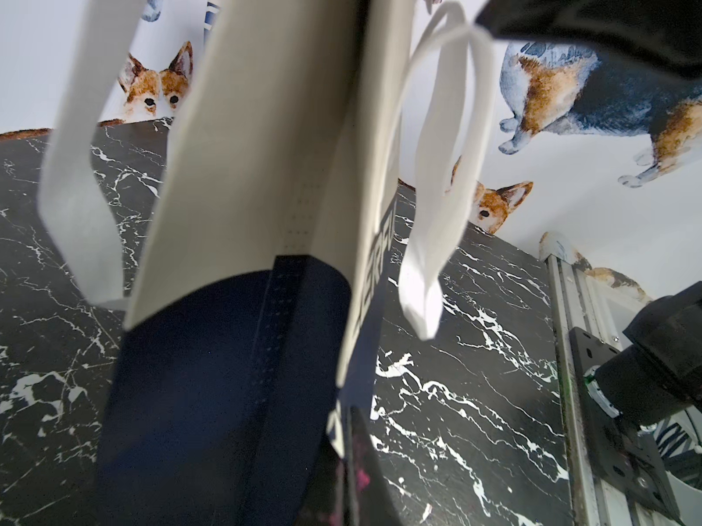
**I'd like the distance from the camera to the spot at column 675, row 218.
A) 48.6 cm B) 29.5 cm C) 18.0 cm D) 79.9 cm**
A)

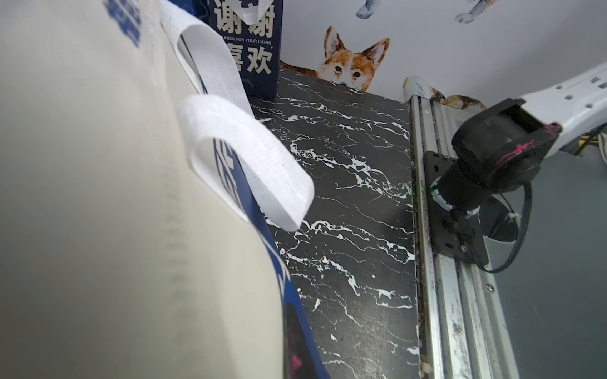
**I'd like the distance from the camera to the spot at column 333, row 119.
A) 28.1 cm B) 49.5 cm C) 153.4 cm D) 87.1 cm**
B)

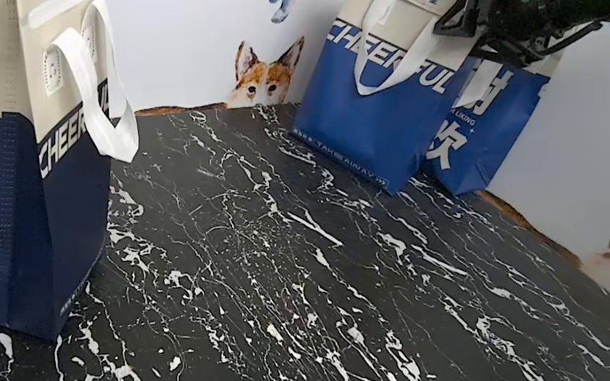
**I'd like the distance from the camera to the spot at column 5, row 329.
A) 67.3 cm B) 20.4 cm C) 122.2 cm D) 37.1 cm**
D)

